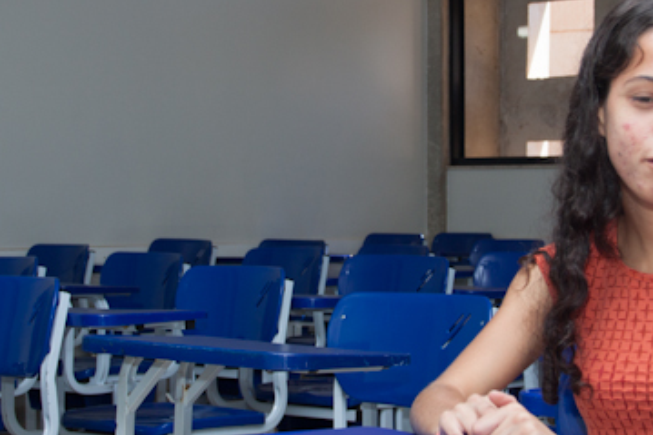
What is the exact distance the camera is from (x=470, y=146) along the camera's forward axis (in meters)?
9.31

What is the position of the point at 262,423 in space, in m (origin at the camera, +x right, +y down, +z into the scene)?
(-0.17, 0.56, 3.04)

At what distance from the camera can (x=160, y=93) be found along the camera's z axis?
6.76 metres

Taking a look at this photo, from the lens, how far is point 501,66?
30.1 ft

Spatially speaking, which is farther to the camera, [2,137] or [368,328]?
[2,137]

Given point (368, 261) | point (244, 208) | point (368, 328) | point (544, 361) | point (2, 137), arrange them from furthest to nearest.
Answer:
1. point (244, 208)
2. point (2, 137)
3. point (368, 261)
4. point (368, 328)
5. point (544, 361)

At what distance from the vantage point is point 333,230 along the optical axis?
8151 mm

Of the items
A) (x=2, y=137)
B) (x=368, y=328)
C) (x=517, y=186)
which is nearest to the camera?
(x=368, y=328)

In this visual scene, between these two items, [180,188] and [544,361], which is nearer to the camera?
[544,361]

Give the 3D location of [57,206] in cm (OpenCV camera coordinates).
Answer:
(-147, -6, 614)

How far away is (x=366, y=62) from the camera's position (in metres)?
8.46

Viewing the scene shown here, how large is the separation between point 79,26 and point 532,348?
5.27 meters

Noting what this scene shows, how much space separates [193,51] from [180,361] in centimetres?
491

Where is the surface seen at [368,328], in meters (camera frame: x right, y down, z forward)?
(0.10, 0.25, 2.55)

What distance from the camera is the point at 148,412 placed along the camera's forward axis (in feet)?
10.3

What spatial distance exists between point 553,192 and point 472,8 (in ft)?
26.2

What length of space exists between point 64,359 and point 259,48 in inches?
163

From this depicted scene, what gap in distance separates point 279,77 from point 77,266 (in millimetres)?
2590

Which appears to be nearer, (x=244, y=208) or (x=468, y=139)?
(x=244, y=208)

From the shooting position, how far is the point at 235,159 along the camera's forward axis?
726cm

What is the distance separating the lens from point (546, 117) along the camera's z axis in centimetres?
888

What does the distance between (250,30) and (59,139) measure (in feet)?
5.77

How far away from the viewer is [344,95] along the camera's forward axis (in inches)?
324
